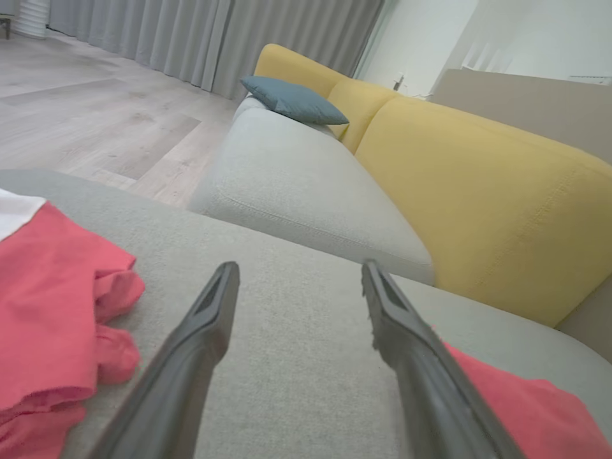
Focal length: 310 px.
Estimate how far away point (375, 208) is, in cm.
79.0
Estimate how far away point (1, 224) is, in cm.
20.6
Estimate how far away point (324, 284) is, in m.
0.373
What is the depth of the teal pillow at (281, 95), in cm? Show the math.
Real span ≈ 63.2 cm
Endpoints: (242, 80), (348, 122)
Span in pixels = √((348 - 242)² + (122 - 80)²) = 114 px
Depth = focal length × real span / span in pixels = 310 × 63.2 / 114 = 171.9 cm
